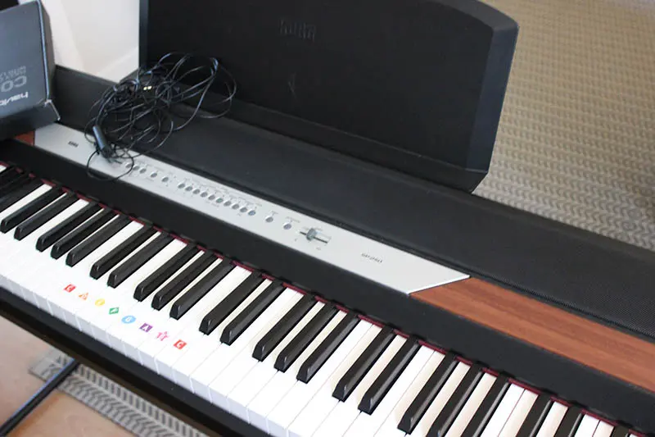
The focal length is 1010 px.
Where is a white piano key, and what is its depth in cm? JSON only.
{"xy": [282, 383], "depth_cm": 100.6}
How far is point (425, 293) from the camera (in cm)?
104.0
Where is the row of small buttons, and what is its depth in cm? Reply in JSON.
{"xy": [207, 196], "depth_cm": 115.8}
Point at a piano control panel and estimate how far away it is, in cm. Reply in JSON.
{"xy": [258, 216], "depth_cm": 112.8}
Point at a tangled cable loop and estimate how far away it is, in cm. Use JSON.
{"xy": [156, 106], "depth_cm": 124.5}
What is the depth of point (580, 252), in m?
1.049
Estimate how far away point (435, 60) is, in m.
1.070
